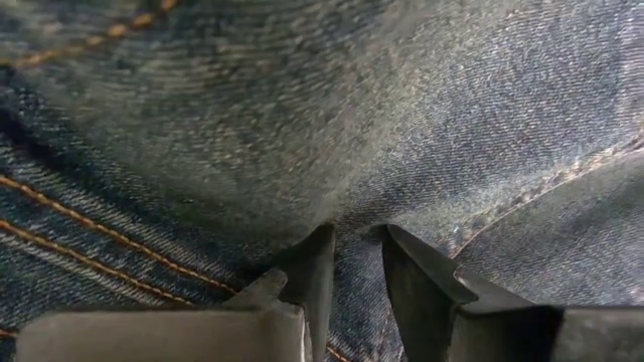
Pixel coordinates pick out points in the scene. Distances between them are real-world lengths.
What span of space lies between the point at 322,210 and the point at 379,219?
22 millimetres

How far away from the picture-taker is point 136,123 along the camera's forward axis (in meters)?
0.07

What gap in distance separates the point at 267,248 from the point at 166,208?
33 mm

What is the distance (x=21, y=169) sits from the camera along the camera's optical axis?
0.233ft

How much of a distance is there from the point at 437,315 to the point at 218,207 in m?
0.06

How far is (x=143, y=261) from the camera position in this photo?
0.290 feet

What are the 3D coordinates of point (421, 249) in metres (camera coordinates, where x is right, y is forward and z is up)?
(0.025, 0.084, -0.017)

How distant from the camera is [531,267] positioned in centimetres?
13.6

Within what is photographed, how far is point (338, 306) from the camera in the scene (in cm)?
11.5

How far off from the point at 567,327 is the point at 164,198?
0.09 m

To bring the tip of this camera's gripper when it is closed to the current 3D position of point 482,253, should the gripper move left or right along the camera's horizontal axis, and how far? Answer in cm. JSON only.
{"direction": "right", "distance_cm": 5.4}

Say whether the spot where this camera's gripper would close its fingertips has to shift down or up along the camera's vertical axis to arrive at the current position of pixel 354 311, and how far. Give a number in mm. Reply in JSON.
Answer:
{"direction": "down", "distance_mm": 28}

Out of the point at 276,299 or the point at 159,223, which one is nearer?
the point at 276,299

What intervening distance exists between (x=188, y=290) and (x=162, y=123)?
0.05 metres

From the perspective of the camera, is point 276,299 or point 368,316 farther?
point 368,316

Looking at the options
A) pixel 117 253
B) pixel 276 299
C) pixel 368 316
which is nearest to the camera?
pixel 276 299

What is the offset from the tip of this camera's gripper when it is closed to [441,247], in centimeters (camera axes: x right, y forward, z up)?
(3.5, 1.6, -0.6)

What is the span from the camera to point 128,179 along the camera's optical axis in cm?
8.0

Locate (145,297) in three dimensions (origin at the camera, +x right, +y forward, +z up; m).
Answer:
(-0.050, 0.091, -0.032)

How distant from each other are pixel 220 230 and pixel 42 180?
4.3 centimetres

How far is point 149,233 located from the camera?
8.8cm

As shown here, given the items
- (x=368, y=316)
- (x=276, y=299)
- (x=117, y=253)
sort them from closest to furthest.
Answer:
(x=276, y=299), (x=117, y=253), (x=368, y=316)

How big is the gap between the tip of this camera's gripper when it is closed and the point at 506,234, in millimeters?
68

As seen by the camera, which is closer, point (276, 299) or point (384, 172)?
point (276, 299)

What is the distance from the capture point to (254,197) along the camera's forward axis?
0.09 m

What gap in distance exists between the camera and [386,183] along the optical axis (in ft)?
0.35

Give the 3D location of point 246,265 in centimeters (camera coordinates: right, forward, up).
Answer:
(-2.5, 10.3, -2.6)
